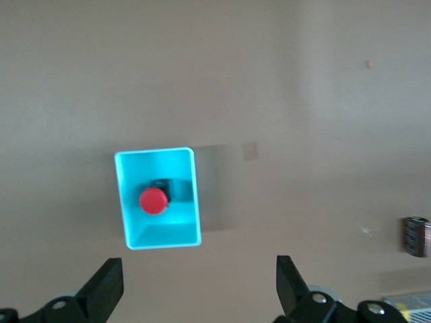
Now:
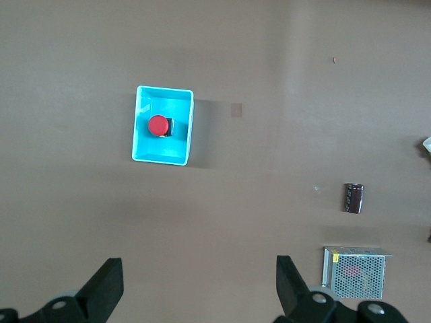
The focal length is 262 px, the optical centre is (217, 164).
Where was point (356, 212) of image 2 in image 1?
[422, 255]
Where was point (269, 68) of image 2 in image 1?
[284, 91]
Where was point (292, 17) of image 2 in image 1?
[305, 16]
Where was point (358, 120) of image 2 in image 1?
[409, 137]
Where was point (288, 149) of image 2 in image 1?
[324, 189]
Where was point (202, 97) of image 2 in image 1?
[203, 143]
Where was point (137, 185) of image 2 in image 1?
[141, 264]
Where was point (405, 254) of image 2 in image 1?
out of view
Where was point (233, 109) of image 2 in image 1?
[245, 151]
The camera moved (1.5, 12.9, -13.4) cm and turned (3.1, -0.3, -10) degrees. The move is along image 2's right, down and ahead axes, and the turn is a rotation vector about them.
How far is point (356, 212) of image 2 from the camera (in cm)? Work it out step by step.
In image 1: (422, 255)
Lens distortion: small
With the camera's turn undone = (422, 255) rotated by (-3.1, 0.3, 10) degrees = (409, 307)
Parallax in y = 307 - 212 = 95 px
Pixels from centre = 307 - 164 = 143 px
Depth = (focal length * move down - pixels from centre * move ahead) / parallax = (262 * 12.9 - 143 * (-13.4)) / 95 = (3379.8 - (-1916.2)) / 95 = 5296 / 95 = 55.7 cm
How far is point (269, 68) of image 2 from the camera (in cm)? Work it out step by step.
In image 1: (284, 91)
Lens distortion: small
With the camera's turn undone = (284, 91) rotated by (-3.1, 0.3, 10) degrees = (295, 119)
Parallax in y = 119 - 68 = 51 px
Pixels from centre = 119 - 164 = -45 px
Depth = (focal length * move down - pixels from centre * move ahead) / parallax = (262 * 12.9 - (-45) * (-13.4)) / 51 = (3379.8 - 603) / 51 = 2776.8 / 51 = 54.4 cm
